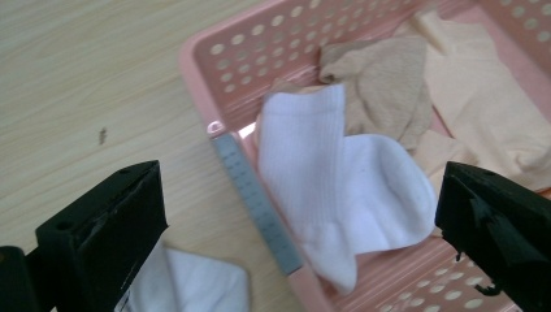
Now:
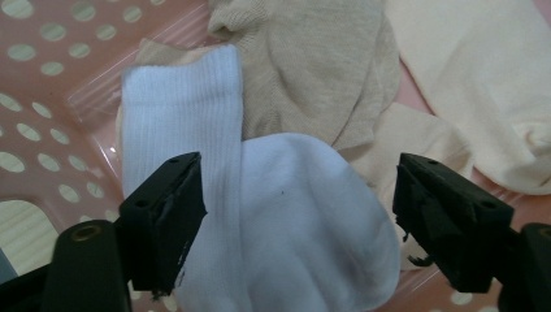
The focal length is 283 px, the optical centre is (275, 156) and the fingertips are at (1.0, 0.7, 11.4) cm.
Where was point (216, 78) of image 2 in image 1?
[330, 102]
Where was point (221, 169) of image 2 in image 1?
[331, 150]
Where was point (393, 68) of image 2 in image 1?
[428, 109]
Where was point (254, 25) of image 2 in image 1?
[348, 76]
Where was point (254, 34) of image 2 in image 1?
[347, 81]
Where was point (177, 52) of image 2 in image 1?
[297, 87]
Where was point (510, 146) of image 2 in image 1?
[504, 162]
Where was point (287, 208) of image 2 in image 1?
[365, 180]
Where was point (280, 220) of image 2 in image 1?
[360, 186]
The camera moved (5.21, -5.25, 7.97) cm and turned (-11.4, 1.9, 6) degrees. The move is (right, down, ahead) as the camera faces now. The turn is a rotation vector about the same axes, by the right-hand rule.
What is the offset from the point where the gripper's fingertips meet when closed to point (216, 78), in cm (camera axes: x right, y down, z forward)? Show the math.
Match in image 1: (330, 102)
Lens distortion: small
Without the rotation = (330, 102) rotated by (11.4, -1.9, -6) degrees = (314, 36)
Shift in x = 314 - 216 = 98 px
Pixels from centre = 314 - 275 = 39 px
Depth = (focal length * move right - pixels from centre * move ahead) / shift = (283 * 5.21 - 39 * 7.97) / 98 = (1474.43 - 310.83) / 98 = 1163.6 / 98 = 11.9 cm
Right of the camera = (x - centre x) * depth / focal length = (216 - 275) * 11.9 / 283 = -2.5 cm
Down from the camera = (y - centre y) * depth / focal length = (78 - 156) * 11.9 / 283 = -3.3 cm
From the fingertips = (right, down, depth) - fingertips = (-2.5, -3.3, 11.9) - (1.0, 0.7, 11.4) = (-3.5, -4.0, 0.5) cm
If I closed now, would that point be between the fingertips? no
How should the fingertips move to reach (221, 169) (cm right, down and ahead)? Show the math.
Match in image 1: (331, 150)
Lens distortion: small
Without the rotation = (331, 150) rotated by (11.4, -1.9, -6) degrees = (319, 87)
Shift in x = 319 - 221 = 98 px
Pixels from centre = 319 - 275 = 44 px
Depth = (focal length * move right - pixels from centre * move ahead) / shift = (283 * 5.21 - 44 * 7.97) / 98 = (1474.43 - 350.68) / 98 = 1123.75 / 98 = 11.5 cm
Right of the camera = (x - centre x) * depth / focal length = (221 - 275) * 11.5 / 283 = -2.2 cm
Down from the camera = (y - centre y) * depth / focal length = (169 - 156) * 11.5 / 283 = 0.5 cm
From the fingertips = (right, down, depth) - fingertips = (-2.2, 0.5, 11.5) - (1.0, 0.7, 11.4) = (-3.2, -0.2, 0.1) cm
If I closed now, would that point be between the fingertips? maybe
